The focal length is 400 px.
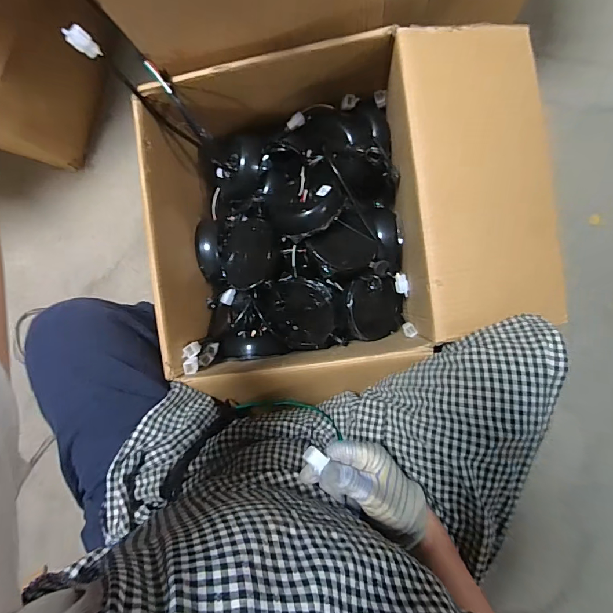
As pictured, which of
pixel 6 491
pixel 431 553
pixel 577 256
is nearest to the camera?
pixel 6 491

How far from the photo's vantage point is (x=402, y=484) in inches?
15.44

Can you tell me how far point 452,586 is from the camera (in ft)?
1.237

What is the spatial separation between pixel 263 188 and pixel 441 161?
0.302 metres

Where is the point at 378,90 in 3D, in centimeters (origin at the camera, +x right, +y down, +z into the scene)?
(11.0, -33.2, 60.7)

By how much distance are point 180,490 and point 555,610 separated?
2.793 feet

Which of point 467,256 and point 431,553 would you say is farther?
point 467,256

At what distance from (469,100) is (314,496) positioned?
0.496 m

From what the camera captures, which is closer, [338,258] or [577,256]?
[338,258]

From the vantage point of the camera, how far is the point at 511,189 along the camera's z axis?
19.43 inches

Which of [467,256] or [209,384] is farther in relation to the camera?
[209,384]

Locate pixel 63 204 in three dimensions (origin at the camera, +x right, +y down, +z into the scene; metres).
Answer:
(-0.567, -0.237, 0.922)

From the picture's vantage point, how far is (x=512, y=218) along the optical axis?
19.53 inches

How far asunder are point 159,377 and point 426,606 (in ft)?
1.286

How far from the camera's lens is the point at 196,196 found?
2.280 feet

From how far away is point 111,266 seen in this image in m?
0.957

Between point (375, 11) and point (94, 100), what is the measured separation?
0.666m

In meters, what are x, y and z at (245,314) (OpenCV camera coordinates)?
(-0.105, 0.014, 0.686)

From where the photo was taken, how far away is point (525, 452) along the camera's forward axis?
403 mm

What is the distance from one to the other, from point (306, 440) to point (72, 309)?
330 millimetres

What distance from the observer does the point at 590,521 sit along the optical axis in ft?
2.633

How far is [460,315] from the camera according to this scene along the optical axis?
485 millimetres

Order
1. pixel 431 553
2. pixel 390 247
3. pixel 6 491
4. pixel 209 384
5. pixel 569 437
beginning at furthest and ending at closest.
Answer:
pixel 569 437 → pixel 390 247 → pixel 209 384 → pixel 431 553 → pixel 6 491
